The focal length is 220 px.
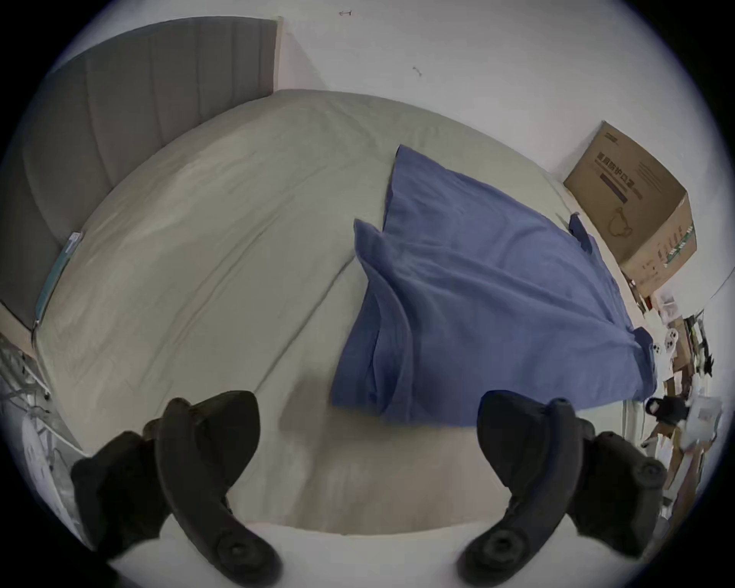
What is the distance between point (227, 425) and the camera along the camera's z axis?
5.8cm

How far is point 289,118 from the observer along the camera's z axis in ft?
1.178

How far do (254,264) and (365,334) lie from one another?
104mm

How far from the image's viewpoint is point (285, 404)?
0.115 m

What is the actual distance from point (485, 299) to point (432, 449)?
0.137 meters

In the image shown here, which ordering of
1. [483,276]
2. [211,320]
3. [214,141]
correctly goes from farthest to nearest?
[214,141], [483,276], [211,320]

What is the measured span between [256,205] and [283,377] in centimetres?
17.4

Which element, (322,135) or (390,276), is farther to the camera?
(322,135)

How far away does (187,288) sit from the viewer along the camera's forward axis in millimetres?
137

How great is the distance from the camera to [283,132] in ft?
1.009

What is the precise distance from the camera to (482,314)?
0.175m

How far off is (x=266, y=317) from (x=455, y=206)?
25.9cm

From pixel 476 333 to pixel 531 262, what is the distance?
0.565 feet

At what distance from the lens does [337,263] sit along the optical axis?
175 mm

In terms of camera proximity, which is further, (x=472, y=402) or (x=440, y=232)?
(x=440, y=232)

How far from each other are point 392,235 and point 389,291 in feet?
0.225

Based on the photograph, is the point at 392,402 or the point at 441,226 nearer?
the point at 392,402

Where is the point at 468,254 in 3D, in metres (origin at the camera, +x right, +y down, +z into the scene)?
(0.108, -0.043, 0.214)

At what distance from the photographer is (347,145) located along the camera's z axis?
30.3 cm

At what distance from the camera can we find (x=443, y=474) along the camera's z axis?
0.106 metres

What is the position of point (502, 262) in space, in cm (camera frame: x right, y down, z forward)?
(15.7, -3.8, 22.2)

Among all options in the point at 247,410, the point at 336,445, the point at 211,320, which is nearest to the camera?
the point at 247,410

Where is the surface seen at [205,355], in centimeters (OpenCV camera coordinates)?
(-10.9, 4.1, 11.7)
